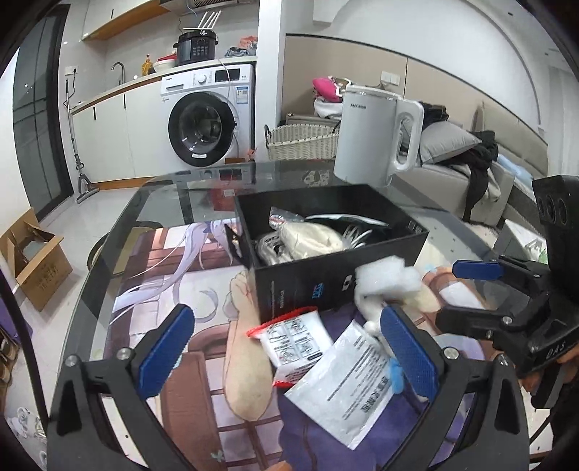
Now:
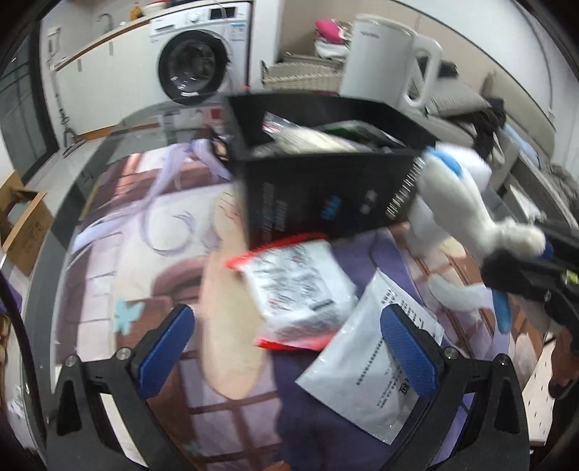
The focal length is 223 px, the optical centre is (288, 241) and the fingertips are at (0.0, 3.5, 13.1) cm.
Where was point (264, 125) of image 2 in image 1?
[268, 219]
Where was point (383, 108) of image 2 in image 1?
[366, 190]
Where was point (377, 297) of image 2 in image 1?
[350, 341]
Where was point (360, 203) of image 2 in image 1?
[342, 285]
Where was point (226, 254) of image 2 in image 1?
[243, 322]
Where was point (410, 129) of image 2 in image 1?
[388, 210]
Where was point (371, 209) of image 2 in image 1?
[351, 287]
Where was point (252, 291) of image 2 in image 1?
[268, 352]
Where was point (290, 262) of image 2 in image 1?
[291, 330]
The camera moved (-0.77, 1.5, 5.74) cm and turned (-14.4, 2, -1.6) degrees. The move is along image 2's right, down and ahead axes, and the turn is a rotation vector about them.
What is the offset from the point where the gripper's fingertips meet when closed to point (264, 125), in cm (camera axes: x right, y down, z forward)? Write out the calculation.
Same point in image 1: (268, 219)
Lens distortion: too large to triangulate
Depth by eye ≈ 18.5 cm
Right of the camera ≈ -2.2 cm
Down from the camera ≈ -10.6 cm
Offset = (right, down, depth) - fingertips = (-2.2, -10.6, 18.5) - (0.0, 3.5, 13.1) = (-2.2, -14.1, 5.4) cm
Between the fingers? no
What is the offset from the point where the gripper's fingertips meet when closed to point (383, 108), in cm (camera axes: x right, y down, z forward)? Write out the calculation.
Same point in image 1: (366, 190)
Lens distortion: too large to triangulate
Depth by eye ≈ 20.0 cm
Right of the camera ≈ 10.6 cm
Down from the camera ≈ -14.8 cm
Offset = (right, down, depth) - fingertips = (10.6, -14.8, 20.0) - (0.0, 3.5, 13.1) = (10.6, -18.3, 6.9) cm
Between the fingers? no
